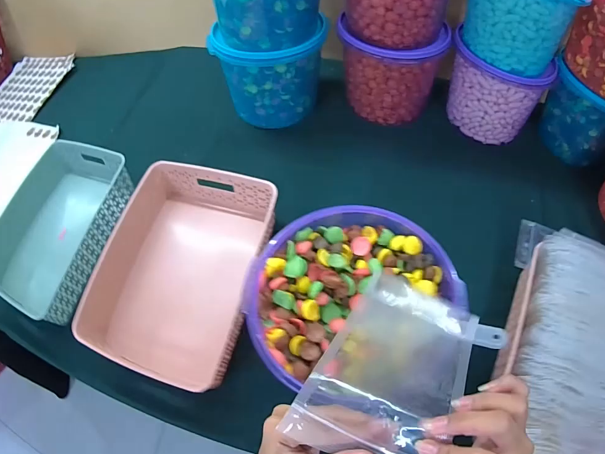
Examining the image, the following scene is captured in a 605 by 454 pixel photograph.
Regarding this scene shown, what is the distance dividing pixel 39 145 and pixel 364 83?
0.79 m

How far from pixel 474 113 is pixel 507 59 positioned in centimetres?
13.7

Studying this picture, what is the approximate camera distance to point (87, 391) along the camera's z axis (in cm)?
111.1

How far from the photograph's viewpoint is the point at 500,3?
1.444 feet

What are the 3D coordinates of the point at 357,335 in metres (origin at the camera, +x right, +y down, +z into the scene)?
(0.056, 0.111, 0.376)

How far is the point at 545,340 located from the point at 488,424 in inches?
11.39

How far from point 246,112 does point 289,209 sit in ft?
0.78

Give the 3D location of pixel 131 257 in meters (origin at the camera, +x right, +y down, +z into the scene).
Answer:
(-0.290, 0.054, 0.598)

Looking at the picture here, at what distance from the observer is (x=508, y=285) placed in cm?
52.7

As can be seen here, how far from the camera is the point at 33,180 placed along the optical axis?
60.3cm

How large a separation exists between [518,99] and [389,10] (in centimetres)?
27.6

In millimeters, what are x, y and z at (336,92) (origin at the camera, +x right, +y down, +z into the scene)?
(73, -290, 786)

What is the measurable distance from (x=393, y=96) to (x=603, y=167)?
468mm

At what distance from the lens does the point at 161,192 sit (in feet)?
2.07

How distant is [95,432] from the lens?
3.647 feet

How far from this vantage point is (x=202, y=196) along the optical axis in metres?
0.63

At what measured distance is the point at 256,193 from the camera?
1.911ft

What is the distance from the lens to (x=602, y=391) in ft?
1.11
